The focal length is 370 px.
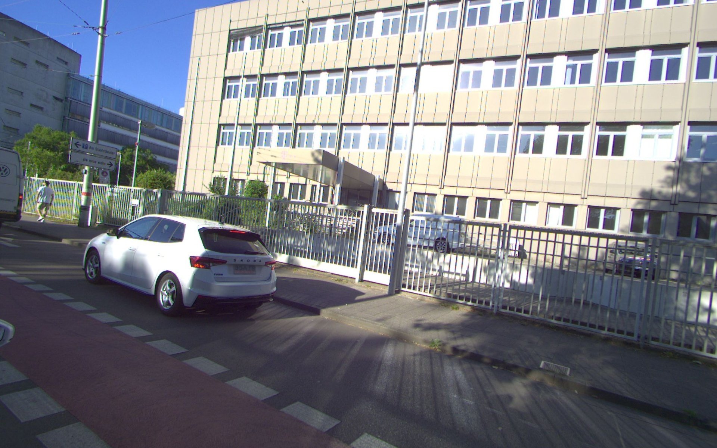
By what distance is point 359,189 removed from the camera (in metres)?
30.6

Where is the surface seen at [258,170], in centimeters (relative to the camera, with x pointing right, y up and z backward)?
(-963, 580, -3499)

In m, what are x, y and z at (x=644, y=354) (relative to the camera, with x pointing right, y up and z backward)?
(4.84, -1.97, -6.26)

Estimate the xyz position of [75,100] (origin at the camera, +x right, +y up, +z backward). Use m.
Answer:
(-51.99, 23.52, -67.29)

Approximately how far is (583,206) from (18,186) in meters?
28.2

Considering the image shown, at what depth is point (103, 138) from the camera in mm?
68998

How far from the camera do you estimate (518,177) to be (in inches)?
1018

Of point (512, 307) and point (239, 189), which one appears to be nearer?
point (512, 307)

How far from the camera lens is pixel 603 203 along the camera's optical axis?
23638mm

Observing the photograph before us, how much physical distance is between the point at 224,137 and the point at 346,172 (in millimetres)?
20177

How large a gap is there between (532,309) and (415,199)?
67.0 ft

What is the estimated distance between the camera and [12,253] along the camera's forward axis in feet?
29.2

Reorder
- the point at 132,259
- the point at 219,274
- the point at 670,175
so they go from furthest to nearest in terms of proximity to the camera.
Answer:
1. the point at 670,175
2. the point at 132,259
3. the point at 219,274

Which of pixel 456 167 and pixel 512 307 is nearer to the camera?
pixel 512 307

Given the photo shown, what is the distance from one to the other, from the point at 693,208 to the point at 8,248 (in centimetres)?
3134

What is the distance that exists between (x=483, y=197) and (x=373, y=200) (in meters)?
7.99

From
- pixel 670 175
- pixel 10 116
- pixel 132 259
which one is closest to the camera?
pixel 132 259

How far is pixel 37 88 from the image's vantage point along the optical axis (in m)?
58.9

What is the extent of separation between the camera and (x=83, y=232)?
14914 millimetres

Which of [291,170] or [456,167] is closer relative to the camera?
[291,170]

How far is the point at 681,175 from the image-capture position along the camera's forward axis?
867 inches

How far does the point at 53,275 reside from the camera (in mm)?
7126

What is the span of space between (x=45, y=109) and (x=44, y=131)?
783 centimetres
